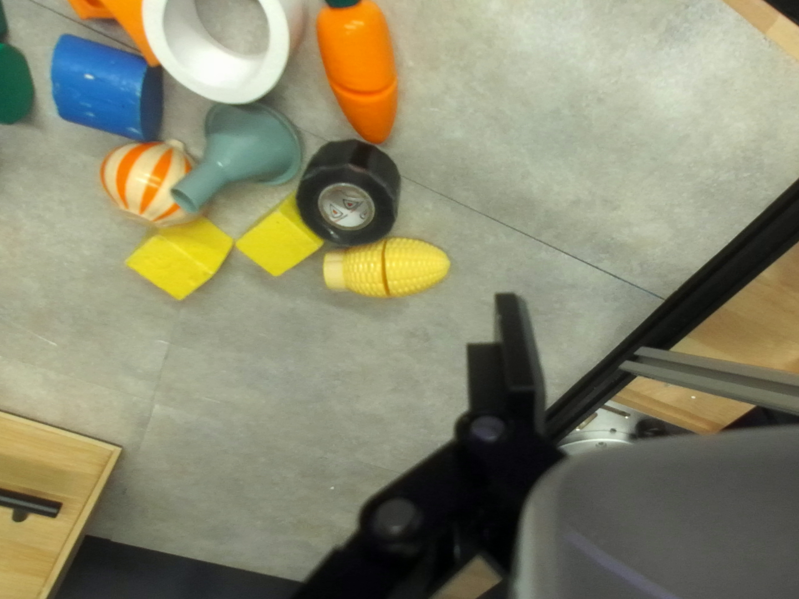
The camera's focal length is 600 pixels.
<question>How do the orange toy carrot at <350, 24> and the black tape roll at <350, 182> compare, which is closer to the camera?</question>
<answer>The orange toy carrot is closer.</answer>
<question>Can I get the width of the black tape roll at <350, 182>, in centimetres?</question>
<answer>5.4 centimetres</answer>
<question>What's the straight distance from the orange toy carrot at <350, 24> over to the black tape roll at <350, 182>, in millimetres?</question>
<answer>About 82 millimetres.</answer>
